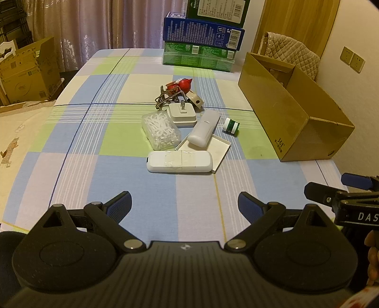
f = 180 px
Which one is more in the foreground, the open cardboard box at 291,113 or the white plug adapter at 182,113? The open cardboard box.
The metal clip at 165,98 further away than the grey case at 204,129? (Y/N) Y.
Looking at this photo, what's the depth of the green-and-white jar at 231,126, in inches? 15.1 inches.
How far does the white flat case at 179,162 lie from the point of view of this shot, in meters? 0.302 meters.
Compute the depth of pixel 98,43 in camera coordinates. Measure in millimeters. 1288 millimeters.
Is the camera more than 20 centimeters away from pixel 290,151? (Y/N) Y.
